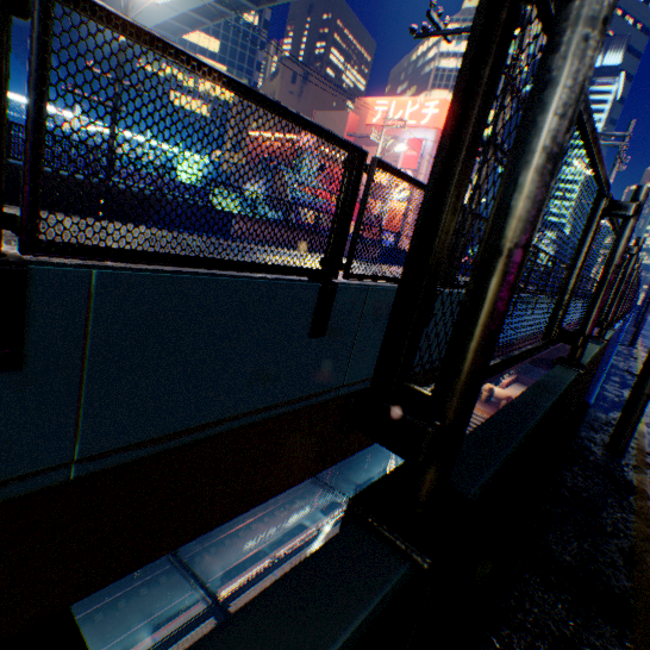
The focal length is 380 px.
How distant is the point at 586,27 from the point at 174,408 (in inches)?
120

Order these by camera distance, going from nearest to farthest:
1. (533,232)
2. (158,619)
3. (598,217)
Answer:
1. (533,232)
2. (598,217)
3. (158,619)

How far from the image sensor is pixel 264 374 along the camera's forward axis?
3560 millimetres

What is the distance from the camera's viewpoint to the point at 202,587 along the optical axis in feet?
39.5

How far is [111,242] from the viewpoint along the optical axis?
428 inches

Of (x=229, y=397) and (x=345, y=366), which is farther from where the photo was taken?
(x=345, y=366)

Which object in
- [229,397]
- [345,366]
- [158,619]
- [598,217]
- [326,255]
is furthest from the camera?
[158,619]

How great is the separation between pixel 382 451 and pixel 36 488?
123 feet

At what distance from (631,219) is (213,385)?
3262 millimetres

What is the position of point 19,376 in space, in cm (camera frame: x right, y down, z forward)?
(-164, 28, 214)

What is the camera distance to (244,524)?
82.0 ft

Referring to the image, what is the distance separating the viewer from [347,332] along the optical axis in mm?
4327

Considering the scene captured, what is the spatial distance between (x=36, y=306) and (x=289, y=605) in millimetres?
2154

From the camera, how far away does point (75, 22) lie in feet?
119

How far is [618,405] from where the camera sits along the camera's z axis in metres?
6.98

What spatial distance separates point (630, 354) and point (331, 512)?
20.2m

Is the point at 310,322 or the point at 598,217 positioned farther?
the point at 310,322

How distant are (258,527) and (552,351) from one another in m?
22.6

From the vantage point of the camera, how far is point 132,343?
2.54 metres

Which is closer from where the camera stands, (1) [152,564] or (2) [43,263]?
(2) [43,263]

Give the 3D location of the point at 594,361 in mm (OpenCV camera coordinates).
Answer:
(3260, 438, 4447)

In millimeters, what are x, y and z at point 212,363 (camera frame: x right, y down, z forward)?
(-881, 305, 3069)

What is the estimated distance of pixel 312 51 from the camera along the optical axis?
3101 inches
